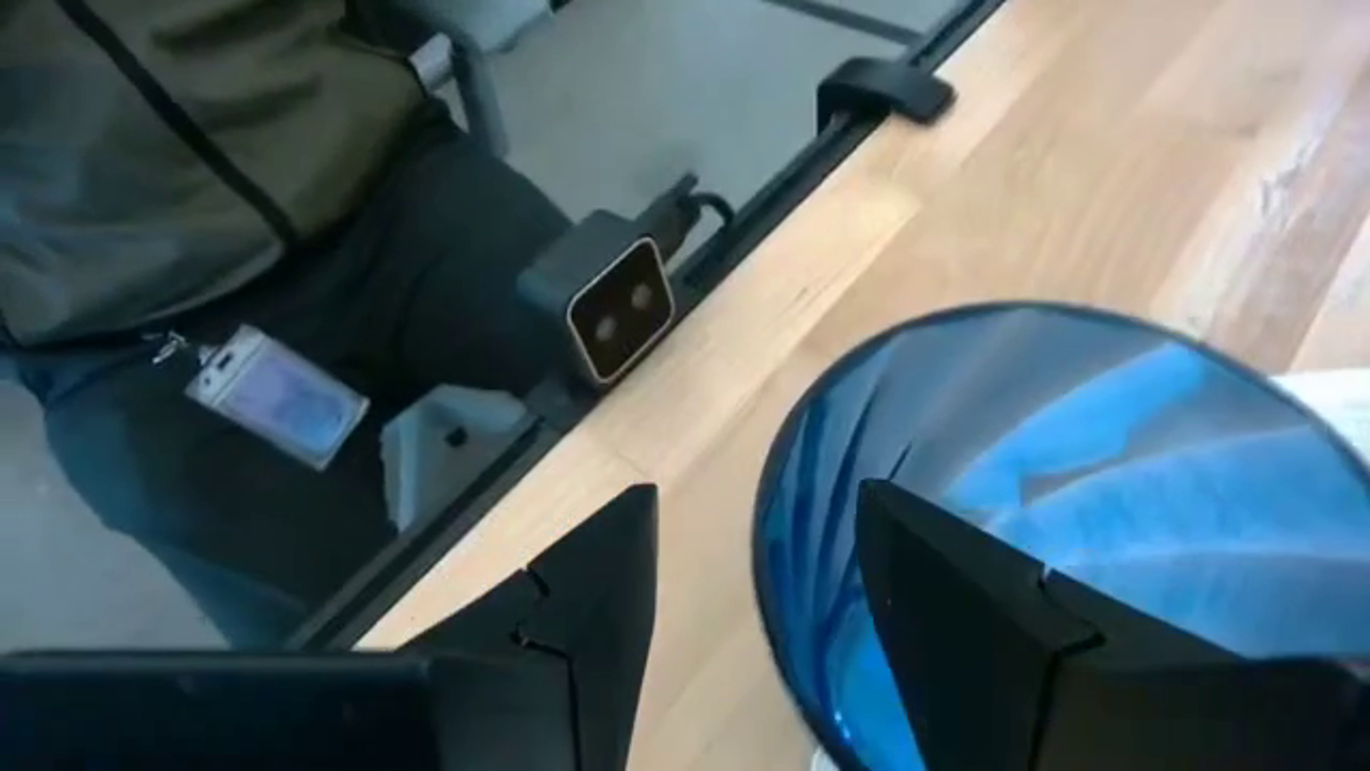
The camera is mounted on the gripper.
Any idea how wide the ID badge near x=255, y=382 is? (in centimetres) 6.4
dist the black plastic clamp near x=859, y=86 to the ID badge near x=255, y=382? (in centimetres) 44.9
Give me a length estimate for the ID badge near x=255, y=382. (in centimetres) 11.3
